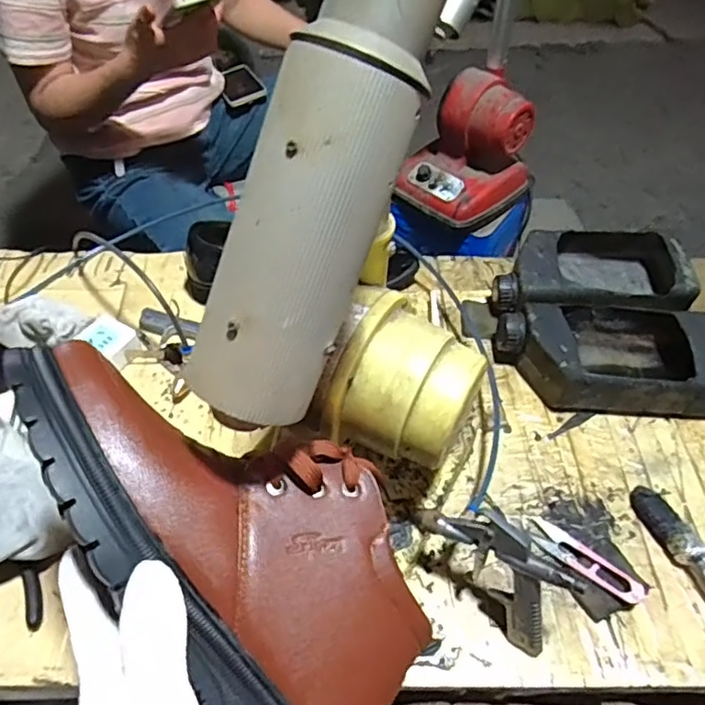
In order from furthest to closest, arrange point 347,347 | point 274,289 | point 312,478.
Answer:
point 347,347 > point 312,478 > point 274,289

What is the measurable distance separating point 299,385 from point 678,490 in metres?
0.456

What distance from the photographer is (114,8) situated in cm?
87.5

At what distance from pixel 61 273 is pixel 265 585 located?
0.586m

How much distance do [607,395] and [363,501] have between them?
1.152ft

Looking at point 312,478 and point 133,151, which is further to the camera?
point 133,151

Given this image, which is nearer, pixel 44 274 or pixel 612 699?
pixel 612 699

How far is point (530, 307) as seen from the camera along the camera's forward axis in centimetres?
63.1

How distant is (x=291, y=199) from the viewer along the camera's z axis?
0.787 feet

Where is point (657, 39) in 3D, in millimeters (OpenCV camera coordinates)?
(1198, -1227, 2278)

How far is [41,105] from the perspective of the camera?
2.944 ft

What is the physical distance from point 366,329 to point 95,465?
7.29 inches

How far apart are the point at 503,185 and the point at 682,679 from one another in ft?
2.649

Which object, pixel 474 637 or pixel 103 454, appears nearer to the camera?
pixel 103 454

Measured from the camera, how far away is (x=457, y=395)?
0.381 meters

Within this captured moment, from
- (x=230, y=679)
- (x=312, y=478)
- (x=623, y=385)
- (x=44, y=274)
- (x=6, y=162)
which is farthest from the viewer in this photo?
(x=6, y=162)

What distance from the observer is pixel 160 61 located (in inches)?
31.57

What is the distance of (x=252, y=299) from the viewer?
0.256 metres

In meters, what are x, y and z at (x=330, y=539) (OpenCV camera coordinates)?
(-0.012, 0.102, 0.318)

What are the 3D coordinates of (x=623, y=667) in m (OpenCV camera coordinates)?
(0.212, 0.247, 0.454)

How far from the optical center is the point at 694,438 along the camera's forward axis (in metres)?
0.598

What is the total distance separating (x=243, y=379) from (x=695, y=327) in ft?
1.741

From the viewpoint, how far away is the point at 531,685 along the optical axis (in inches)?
17.52
